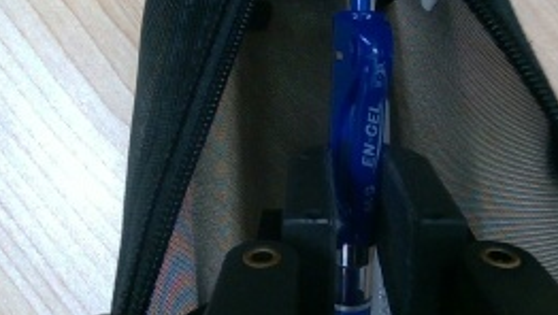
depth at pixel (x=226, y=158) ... 5.9in
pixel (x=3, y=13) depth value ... 6.2in
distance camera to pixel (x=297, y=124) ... 5.9in
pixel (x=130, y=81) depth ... 6.1in
